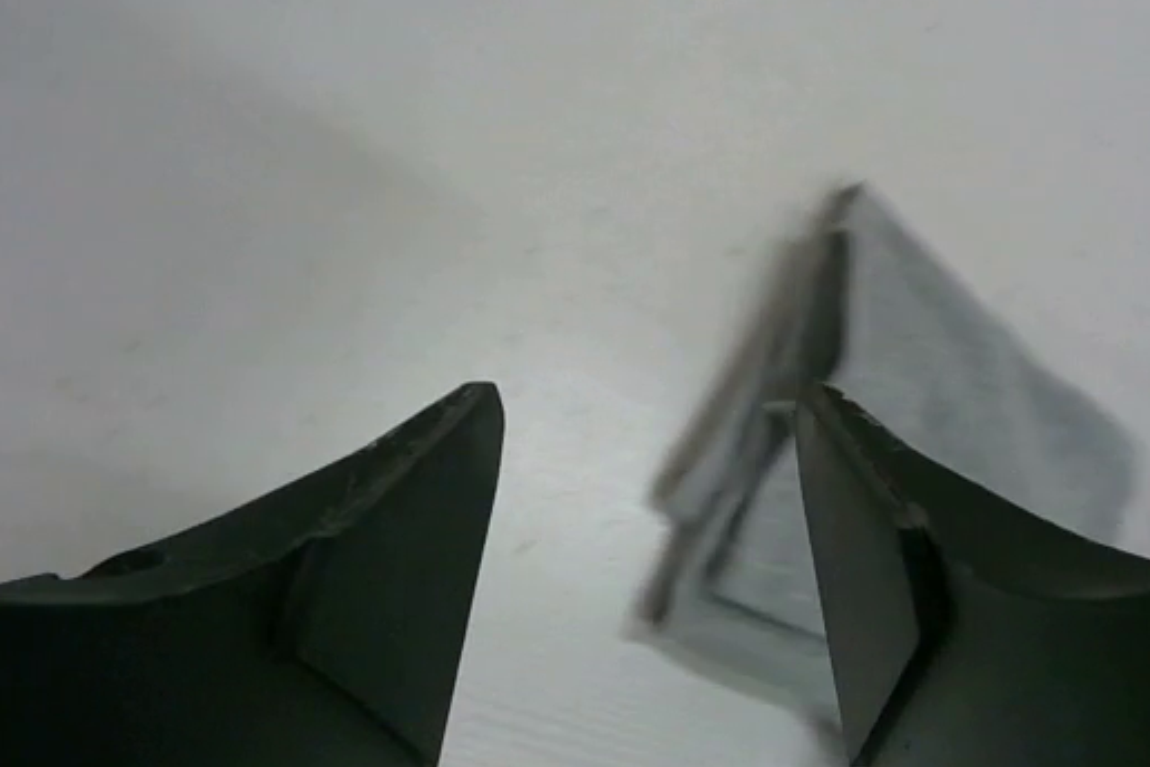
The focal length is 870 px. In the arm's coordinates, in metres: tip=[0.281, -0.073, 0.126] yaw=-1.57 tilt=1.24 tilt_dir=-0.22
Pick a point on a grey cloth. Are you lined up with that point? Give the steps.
Grey cloth: pixel (874, 317)
Spot straight below the gripper: (437, 467)
Gap right in the image ~ 0.144 m
Gap up in the image ~ 0.058 m
Image right, in the arm's axes = (cos(yaw), sin(yaw)) = (cos(-1.57), sin(-1.57)) = (0.001, -1.000)
Image up, in the arm's axes = (-sin(yaw), cos(yaw)) = (1.000, 0.001)
Move = gap right * image right + gap up * image up = 0.144 * (0.001, -1.000) + 0.058 * (1.000, 0.001) = (0.058, -0.144) m
Goal = tip + move = (0.281, -0.073) + (0.058, -0.144) = (0.339, -0.217) m
Distance to move = sqrt(0.058**2 + (-0.144)**2) = 0.155 m
Lined up (within 0.02 m)? 0.155 >= 0.02, so no
